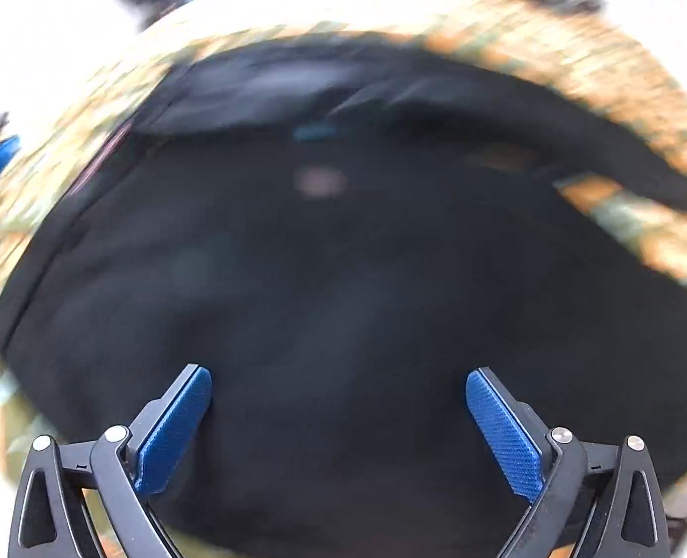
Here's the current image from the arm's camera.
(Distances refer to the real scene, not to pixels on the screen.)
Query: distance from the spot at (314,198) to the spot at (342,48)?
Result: ~20.4 centimetres
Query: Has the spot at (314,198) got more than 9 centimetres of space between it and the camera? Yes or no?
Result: yes
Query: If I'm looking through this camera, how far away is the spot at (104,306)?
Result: Around 10.8 centimetres.
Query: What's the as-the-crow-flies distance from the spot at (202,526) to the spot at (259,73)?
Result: I get 29.1 centimetres.
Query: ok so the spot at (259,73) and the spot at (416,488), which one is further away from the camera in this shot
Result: The spot at (259,73) lies farther out.
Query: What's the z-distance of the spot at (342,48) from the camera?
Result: 23.1 centimetres, roughly.
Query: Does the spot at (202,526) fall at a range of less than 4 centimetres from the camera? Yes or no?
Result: no
